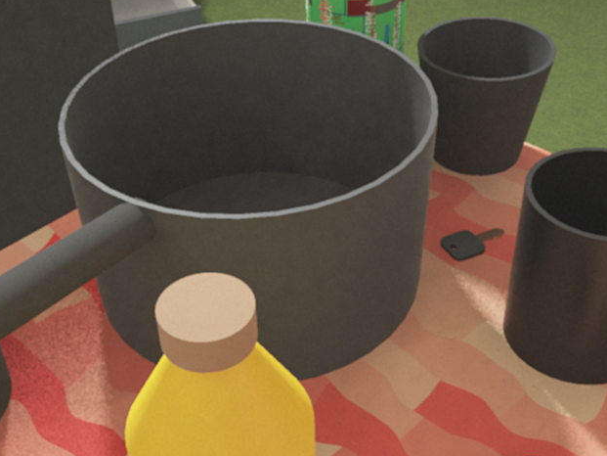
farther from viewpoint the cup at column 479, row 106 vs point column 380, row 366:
The cup at column 479, row 106.
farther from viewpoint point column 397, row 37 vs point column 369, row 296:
Point column 397, row 37.
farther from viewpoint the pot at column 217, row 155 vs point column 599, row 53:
Point column 599, row 53.
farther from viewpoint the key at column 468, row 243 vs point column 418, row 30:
Point column 418, row 30.
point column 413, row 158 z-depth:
0.438m.
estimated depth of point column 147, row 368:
0.490m.
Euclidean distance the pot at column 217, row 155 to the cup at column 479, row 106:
0.174m.
